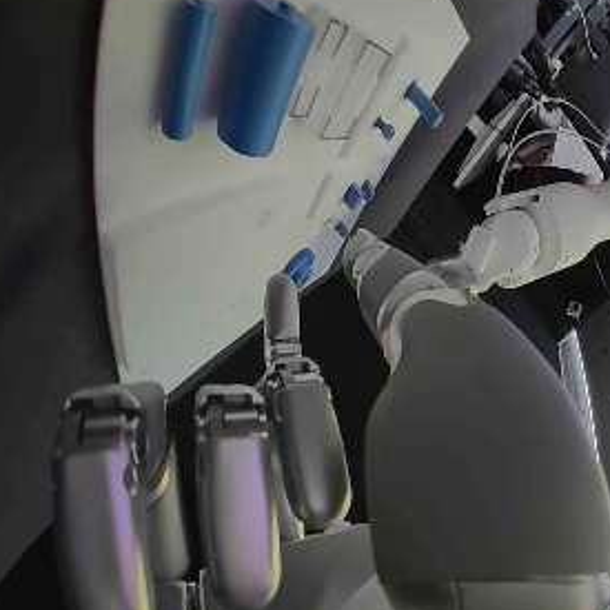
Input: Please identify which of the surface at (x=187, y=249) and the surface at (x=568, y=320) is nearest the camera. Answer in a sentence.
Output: Measured from the camera, the closer of the surface at (x=187, y=249) and the surface at (x=568, y=320) is the surface at (x=187, y=249).
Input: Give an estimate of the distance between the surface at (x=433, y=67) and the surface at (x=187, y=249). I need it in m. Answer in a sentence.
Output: The surface at (x=187, y=249) lies at a distance from the surface at (x=433, y=67) of about 0.304 m.
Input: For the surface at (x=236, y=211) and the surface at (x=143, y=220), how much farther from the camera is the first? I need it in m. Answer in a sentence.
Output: Relative to the surface at (x=143, y=220), the surface at (x=236, y=211) is further back by 0.069 m.
